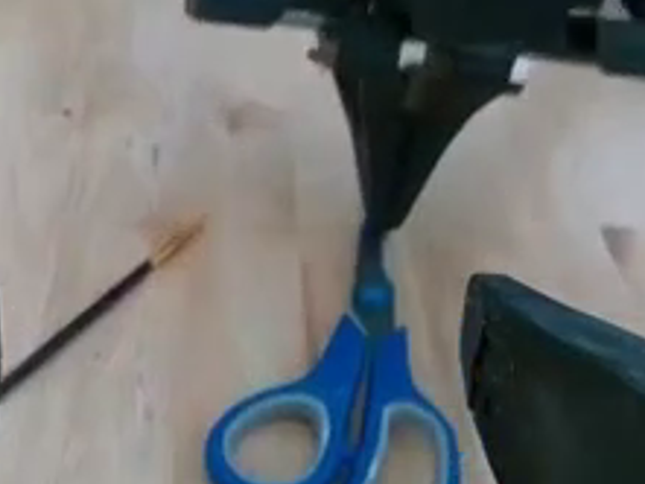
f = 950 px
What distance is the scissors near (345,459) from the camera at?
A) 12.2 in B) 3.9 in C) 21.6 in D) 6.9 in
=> A) 12.2 in
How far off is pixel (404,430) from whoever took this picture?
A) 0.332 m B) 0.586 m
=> A) 0.332 m
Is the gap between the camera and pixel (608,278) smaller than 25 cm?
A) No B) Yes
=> A) No
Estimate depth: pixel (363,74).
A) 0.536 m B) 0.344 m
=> B) 0.344 m
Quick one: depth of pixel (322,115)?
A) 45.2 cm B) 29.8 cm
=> A) 45.2 cm
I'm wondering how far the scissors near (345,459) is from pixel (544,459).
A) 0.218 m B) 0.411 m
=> A) 0.218 m
